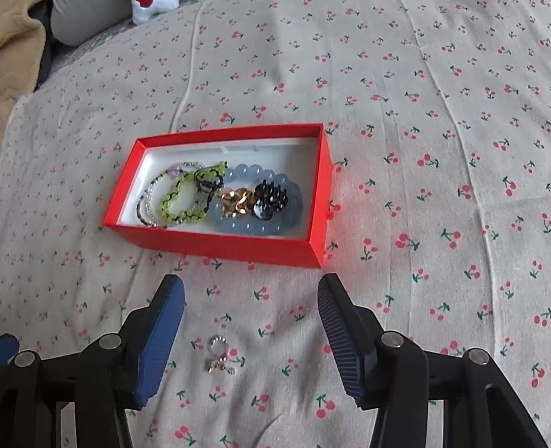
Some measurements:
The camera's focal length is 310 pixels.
Operator: i need the depth for the spot at pixel (421, 193)
Answer in cm. Answer in a sentence.
Robot: By my estimate, the spot at pixel (421, 193) is 22.5 centimeters from the camera.
Operator: Compared with the spot at pixel (304, 404), is the spot at pixel (43, 351) farther from the camera?
Robot: yes
Operator: How long would a straight line from the spot at pixel (304, 404) to the spot at pixel (321, 365) be, in cm? Answer in a sentence.
Robot: The estimated distance from the spot at pixel (321, 365) to the spot at pixel (304, 404) is 3.1 centimeters.
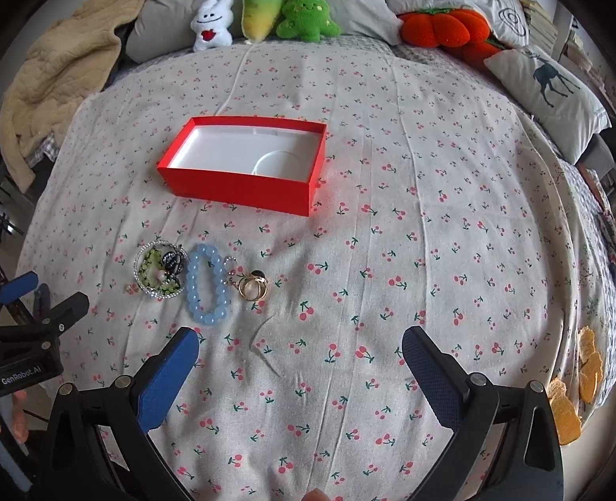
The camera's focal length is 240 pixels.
Operator: i need the depth for the spot at pixel (471, 182)
Answer in cm. Answer in a sentence.
Robot: By my estimate, the spot at pixel (471, 182) is 27.9 centimeters from the camera.
Operator: Compared with the spot at pixel (251, 289), is the spot at pixel (208, 142) farther from the camera?
Robot: yes
Operator: How long would a straight line from the spot at pixel (378, 398) to the spot at pixel (471, 182) be, in cm? Answer in a sentence.
Robot: The estimated distance from the spot at pixel (471, 182) to the spot at pixel (378, 398) is 30.2 centimeters.
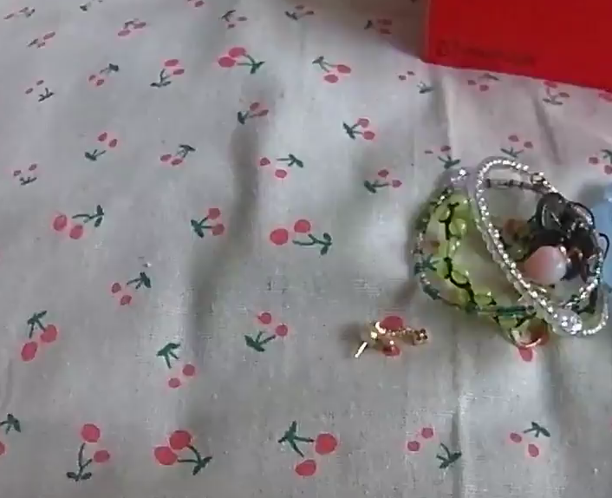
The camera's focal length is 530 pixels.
Operator: i need the depth for the spot at pixel (81, 283)
Answer in cm. Answer in a sentence.
Robot: By my estimate, the spot at pixel (81, 283) is 20.4 centimeters from the camera.
Operator: Compared with the spot at pixel (303, 199), is the spot at pixel (244, 455) farther from the camera?
Robot: no
Operator: How long would a straight line from the spot at pixel (244, 455) to the spot at pixel (380, 275) be, in cm? Answer in a sentence.
Robot: The estimated distance from the spot at pixel (380, 275) to the spot at pixel (244, 455) is 6.9 centimeters.
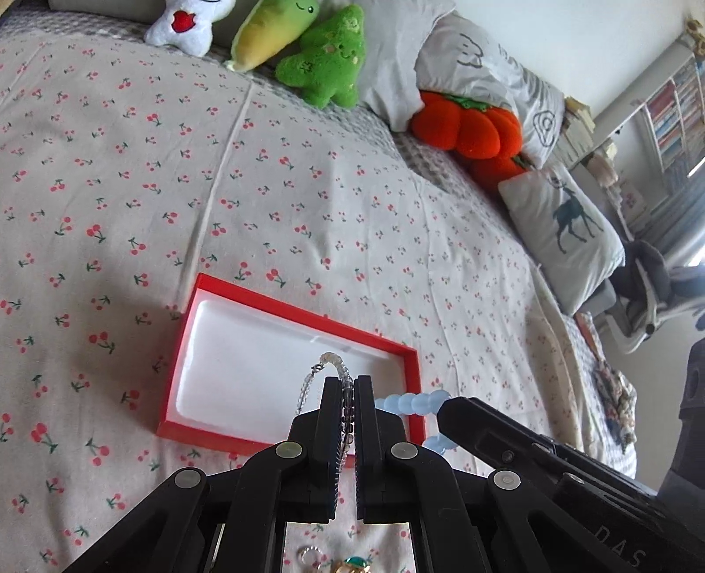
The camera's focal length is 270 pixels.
Operator: i need the depth for the spot at pixel (110, 146)
Answer in cm. Answer in a sentence.
Robot: By my estimate, the spot at pixel (110, 146) is 21.9 centimeters from the camera.
Operator: Compared with the spot at pixel (556, 216), is the spot at pixel (196, 222) farther from the camera?
Robot: no
Operator: How long would a straight line from the spot at pixel (493, 397) to the spot at pixel (196, 222) be, in cm? Answer in a sentence.
Robot: The estimated distance from the spot at pixel (196, 222) to the spot at pixel (493, 397) is 40.2 centimeters.
